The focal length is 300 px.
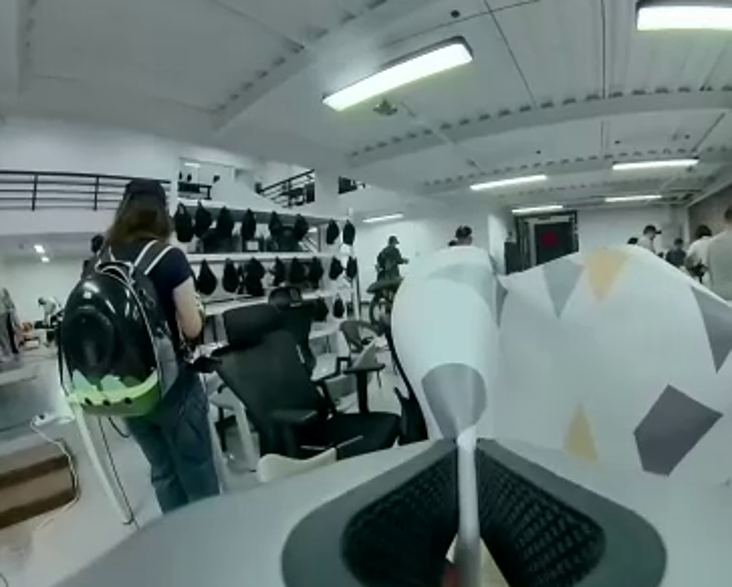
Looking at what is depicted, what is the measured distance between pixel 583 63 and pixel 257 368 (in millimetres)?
3246

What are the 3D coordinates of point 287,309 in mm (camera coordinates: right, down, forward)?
(-630, 128, 2536)

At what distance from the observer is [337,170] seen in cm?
425.7

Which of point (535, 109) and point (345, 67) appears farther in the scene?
point (535, 109)

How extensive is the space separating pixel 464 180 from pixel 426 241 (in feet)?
4.74

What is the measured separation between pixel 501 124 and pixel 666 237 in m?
4.13

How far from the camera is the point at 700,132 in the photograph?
2095 mm

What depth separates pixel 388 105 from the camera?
2.24m

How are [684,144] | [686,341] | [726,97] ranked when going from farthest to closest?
[684,144]
[726,97]
[686,341]

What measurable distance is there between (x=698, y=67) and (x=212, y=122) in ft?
15.22

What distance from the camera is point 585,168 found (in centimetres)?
379.7

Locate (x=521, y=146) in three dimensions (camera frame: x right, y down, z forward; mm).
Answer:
(2078, -2144, 3650)

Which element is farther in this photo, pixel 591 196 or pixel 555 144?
pixel 591 196

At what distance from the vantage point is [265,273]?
2842 mm

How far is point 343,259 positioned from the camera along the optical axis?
364.2cm

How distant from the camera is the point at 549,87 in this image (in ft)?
7.17

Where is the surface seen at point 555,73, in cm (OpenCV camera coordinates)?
(151.3, -199.2, 195.2)

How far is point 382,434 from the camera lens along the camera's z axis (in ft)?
4.59

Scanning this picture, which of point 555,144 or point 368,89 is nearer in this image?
point 368,89

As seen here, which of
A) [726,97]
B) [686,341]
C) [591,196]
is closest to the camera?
[686,341]

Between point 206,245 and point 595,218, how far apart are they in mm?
5964

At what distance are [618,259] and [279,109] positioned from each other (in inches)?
137.66

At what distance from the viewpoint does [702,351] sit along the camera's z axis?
0.465ft
